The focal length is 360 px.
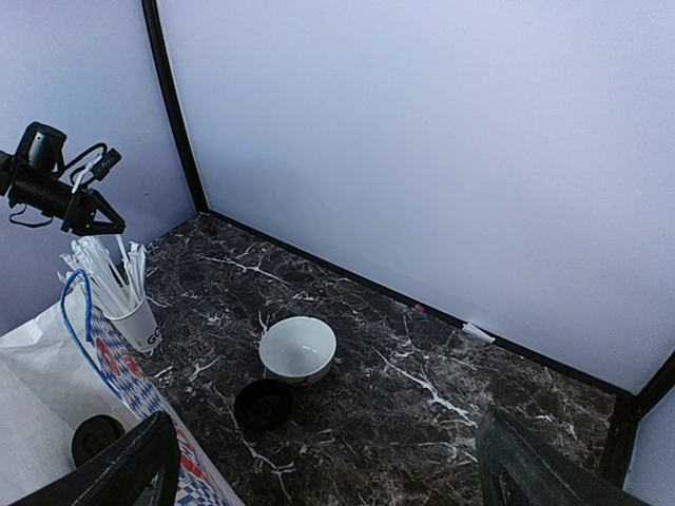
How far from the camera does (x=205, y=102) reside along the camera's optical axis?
795 mm

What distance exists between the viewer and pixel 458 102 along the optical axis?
0.43 metres

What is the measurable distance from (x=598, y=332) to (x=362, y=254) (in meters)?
0.46

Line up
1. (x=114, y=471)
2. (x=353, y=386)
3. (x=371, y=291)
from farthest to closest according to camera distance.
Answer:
(x=371, y=291), (x=353, y=386), (x=114, y=471)

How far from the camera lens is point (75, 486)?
5.1 centimetres

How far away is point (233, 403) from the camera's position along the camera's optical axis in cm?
52.3

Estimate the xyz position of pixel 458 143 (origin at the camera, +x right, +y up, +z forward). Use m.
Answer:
(0.180, 0.152, 0.462)

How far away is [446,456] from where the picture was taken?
419 millimetres

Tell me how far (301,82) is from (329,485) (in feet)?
2.06

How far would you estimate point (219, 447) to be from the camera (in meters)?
0.46

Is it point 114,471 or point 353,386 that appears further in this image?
point 353,386

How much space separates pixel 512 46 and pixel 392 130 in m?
0.22

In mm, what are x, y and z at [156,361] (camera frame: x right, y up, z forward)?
(-317, -198, 598)

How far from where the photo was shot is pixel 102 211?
50.1cm

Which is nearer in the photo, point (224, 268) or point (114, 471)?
point (114, 471)

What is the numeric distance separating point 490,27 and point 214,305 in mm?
672

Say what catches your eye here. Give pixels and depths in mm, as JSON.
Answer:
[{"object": "round black plastic lid", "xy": [265, 403], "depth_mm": 512}, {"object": "white bowl", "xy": [297, 349], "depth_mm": 568}]

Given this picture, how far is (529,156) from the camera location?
40.1cm
